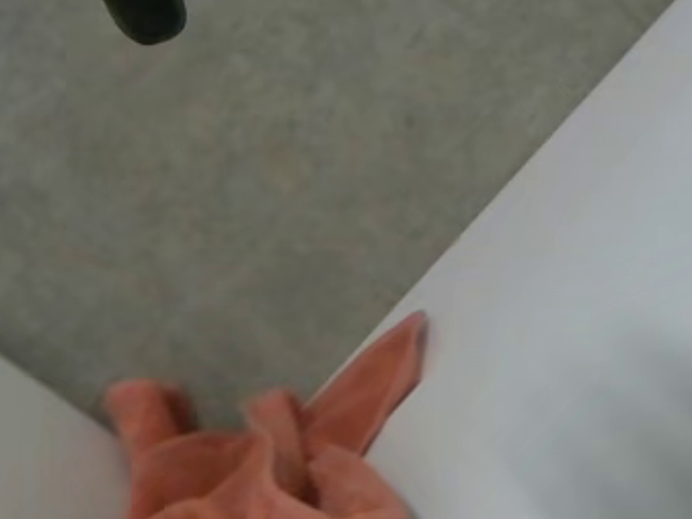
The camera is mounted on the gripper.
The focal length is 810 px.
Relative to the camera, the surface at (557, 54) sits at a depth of 666 millimeters.
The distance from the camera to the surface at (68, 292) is 685 millimeters.
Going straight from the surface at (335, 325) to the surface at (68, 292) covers 216 millimeters.
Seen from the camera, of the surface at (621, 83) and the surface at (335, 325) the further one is the surface at (335, 325).
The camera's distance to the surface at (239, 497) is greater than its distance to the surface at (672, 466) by 204 millimeters.
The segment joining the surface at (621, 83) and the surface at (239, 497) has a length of 415 millimeters.
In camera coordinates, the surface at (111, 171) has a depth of 664 millimeters.
